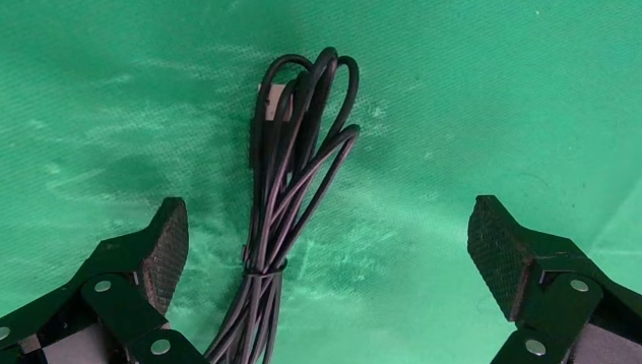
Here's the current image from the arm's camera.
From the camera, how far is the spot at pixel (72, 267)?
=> about 15.1 cm
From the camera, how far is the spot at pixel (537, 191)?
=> about 20.3 cm
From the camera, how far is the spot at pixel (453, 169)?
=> about 18.5 cm
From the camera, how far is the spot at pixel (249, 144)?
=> about 15.0 cm
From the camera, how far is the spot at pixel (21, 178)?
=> about 13.7 cm
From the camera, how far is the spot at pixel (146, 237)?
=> about 11.7 cm
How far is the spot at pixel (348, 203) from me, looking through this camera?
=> about 17.6 cm
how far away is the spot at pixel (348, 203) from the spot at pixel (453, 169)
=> about 4.7 cm
